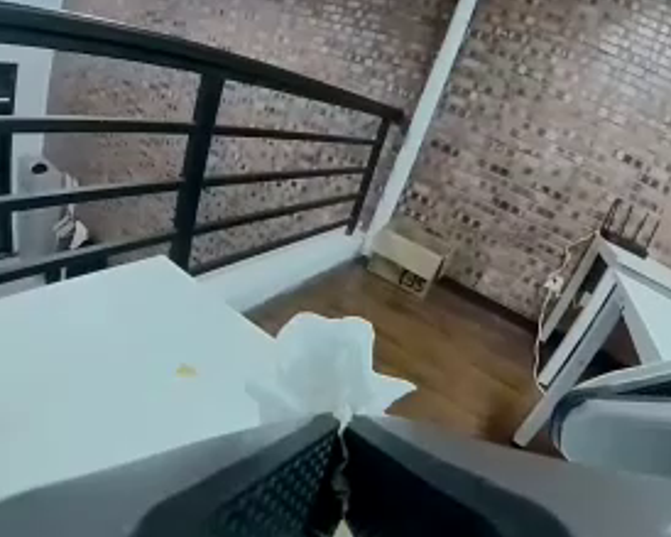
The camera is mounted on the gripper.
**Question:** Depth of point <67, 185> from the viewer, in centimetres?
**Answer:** 484.7 cm

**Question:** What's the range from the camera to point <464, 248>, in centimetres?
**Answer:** 238.1 cm

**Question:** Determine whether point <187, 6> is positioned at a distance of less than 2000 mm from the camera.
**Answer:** nope

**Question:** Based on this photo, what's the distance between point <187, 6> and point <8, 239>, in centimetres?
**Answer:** 531.3 cm

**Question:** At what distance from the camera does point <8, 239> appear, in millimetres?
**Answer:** 5347 mm

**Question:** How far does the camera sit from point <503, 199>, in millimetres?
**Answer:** 2186 mm

